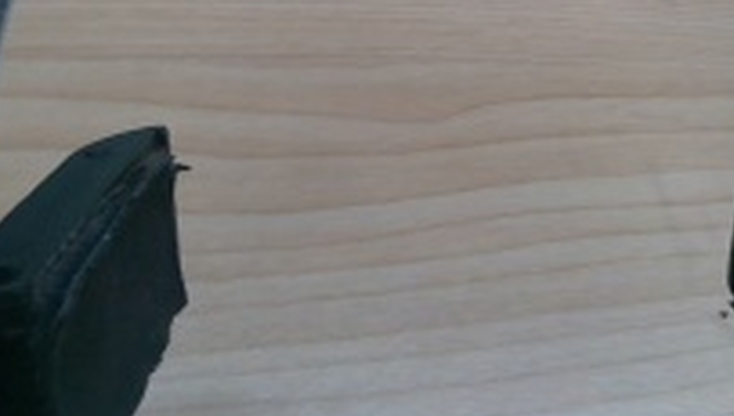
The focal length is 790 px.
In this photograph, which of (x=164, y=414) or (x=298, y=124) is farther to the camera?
(x=298, y=124)

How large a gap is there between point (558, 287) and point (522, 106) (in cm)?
4.6

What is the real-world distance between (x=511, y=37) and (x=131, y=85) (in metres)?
0.093

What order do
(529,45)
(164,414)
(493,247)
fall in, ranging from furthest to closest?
(529,45) > (493,247) > (164,414)

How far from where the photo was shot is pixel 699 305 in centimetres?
15.8

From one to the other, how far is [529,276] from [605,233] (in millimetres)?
21

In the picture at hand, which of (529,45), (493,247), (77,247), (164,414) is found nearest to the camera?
(77,247)

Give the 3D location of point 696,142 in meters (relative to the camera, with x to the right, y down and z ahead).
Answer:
(0.077, -0.015, 0.181)

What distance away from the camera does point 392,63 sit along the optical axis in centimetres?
18.6

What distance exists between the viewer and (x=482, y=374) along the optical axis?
0.481ft

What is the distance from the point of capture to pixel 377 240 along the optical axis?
0.524 feet

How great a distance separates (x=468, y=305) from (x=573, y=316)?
0.021 metres

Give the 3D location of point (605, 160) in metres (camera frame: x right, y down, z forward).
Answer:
(0.054, -0.011, 0.176)

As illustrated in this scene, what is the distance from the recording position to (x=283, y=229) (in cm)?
15.9

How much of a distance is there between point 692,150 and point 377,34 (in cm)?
7.9

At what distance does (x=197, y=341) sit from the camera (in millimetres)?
145

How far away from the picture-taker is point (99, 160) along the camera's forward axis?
0.086m

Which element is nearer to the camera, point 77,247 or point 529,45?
point 77,247

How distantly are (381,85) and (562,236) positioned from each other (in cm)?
5.4

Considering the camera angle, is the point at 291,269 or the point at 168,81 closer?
the point at 291,269

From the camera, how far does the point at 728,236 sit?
168mm

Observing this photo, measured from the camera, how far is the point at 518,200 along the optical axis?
0.168 meters

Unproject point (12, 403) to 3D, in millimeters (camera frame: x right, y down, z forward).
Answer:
(-30, 16, 68)
